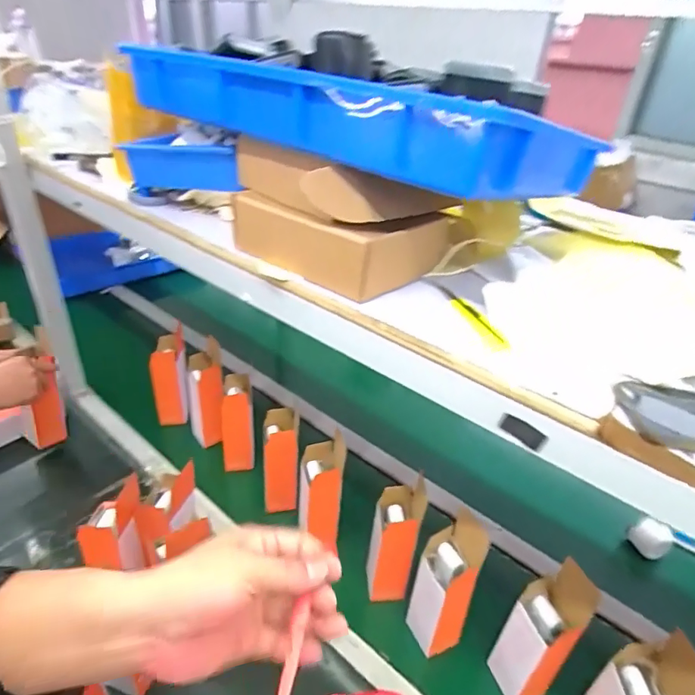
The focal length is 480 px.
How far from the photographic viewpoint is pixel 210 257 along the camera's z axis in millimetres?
640

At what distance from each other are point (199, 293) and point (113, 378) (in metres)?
0.497

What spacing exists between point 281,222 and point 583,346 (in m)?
0.357

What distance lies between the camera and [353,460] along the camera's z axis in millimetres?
1077

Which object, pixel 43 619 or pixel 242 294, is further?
pixel 242 294

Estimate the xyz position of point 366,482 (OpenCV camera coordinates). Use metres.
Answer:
(0.042, 0.295, 1.049)

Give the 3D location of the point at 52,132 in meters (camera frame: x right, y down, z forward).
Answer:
(-0.607, -0.443, 0.992)

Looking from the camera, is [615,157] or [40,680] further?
[615,157]

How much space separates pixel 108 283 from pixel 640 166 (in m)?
2.345

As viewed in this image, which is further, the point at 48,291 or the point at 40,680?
the point at 48,291

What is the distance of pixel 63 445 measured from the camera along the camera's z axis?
1.027m

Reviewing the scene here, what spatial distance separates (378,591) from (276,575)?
555 mm

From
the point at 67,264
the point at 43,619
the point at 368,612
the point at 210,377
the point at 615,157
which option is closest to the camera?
the point at 43,619

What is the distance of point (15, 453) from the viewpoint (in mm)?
1014

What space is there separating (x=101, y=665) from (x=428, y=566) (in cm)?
47.2

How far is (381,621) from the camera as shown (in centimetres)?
87.4

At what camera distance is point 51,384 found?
93.9 centimetres

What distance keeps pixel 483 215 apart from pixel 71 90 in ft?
2.654

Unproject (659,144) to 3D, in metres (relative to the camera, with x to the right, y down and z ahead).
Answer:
(1.418, -0.919, 2.181)

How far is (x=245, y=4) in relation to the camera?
134.8 centimetres

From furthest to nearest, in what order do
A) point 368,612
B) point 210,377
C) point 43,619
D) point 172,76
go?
point 210,377, point 368,612, point 172,76, point 43,619

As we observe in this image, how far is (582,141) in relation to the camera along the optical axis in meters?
0.499

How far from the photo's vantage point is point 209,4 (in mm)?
1459
